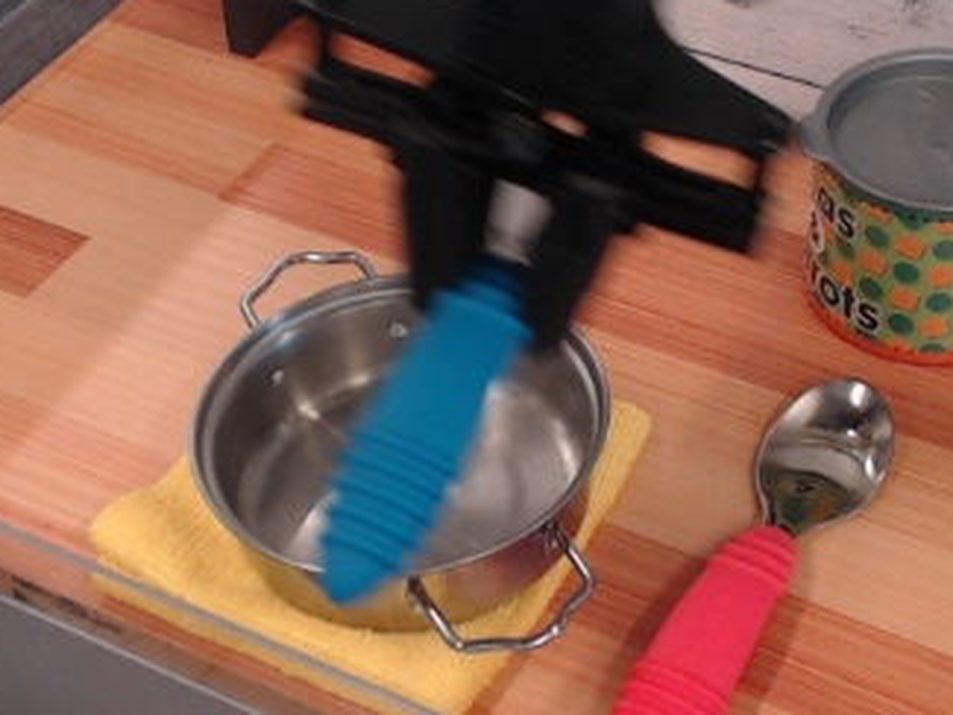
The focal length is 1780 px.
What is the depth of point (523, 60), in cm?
34.1
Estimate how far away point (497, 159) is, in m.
0.366
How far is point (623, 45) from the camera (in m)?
0.346
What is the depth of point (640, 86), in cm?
35.0
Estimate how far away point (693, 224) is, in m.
0.361
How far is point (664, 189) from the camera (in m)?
0.358
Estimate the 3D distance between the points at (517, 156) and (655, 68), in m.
0.033
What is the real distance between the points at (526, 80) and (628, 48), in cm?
2.4
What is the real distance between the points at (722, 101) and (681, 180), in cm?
1.9
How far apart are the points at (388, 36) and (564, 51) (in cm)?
3.8
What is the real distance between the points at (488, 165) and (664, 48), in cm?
4.3
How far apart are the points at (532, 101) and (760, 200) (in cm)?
5.1
